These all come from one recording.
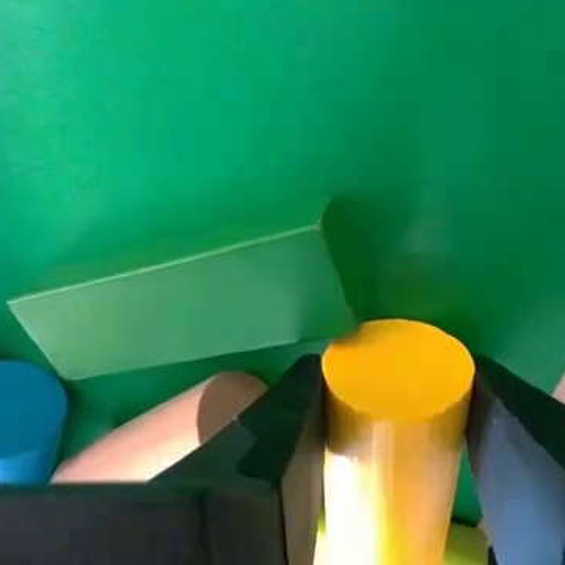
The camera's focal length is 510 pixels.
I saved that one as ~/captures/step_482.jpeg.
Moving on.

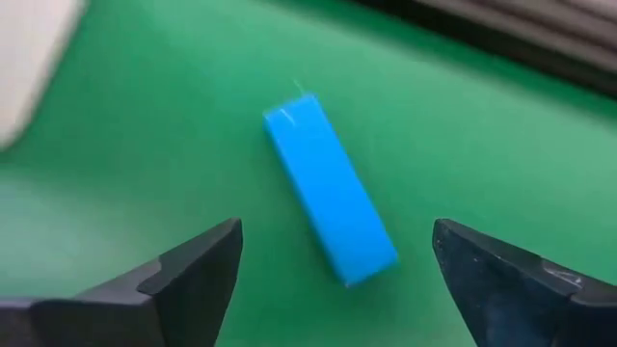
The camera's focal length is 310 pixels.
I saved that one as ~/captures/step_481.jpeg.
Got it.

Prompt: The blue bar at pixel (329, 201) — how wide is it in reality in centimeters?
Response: 2.3 cm

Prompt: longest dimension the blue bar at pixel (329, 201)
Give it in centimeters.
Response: 7.2 cm

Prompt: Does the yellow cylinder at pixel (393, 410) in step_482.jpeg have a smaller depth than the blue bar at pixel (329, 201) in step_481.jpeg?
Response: yes

